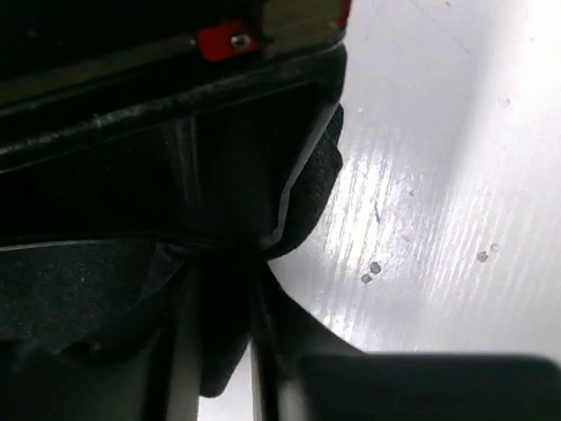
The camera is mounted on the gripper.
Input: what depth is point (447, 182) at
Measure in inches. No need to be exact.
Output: 6in
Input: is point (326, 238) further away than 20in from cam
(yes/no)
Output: no
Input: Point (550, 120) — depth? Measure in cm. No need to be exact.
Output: 16cm
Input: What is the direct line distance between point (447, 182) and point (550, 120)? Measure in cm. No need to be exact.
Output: 4cm
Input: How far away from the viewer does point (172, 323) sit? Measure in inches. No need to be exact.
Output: 3in
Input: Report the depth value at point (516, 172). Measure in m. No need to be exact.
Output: 0.16m
